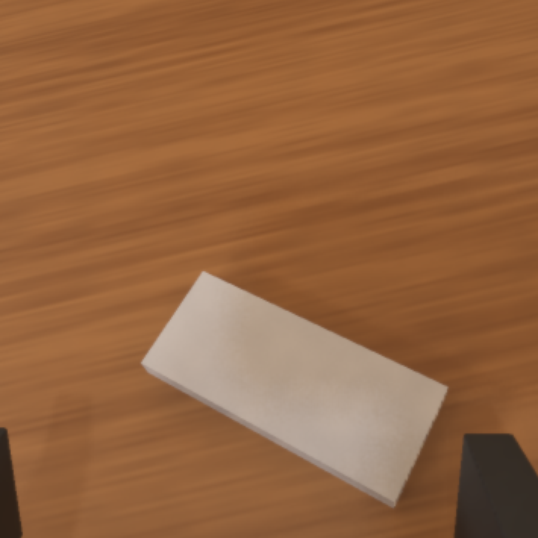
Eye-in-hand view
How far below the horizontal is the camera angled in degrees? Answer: 61
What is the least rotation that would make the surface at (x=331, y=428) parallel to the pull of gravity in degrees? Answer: 90
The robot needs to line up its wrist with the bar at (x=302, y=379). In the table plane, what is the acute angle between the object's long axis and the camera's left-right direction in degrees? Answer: 30
